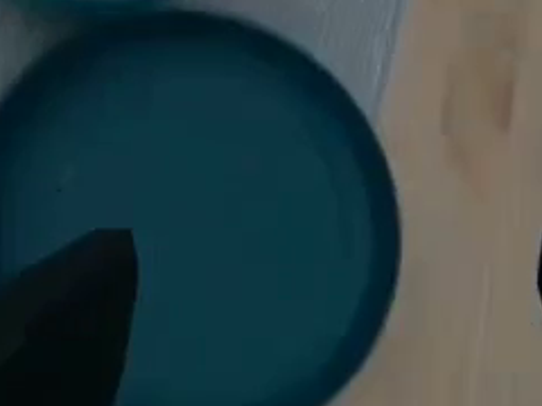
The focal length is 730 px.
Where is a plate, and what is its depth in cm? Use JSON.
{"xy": [179, 231], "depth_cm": 34.2}
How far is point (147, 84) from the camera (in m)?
0.35
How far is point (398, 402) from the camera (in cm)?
36.4
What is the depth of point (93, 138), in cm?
33.7
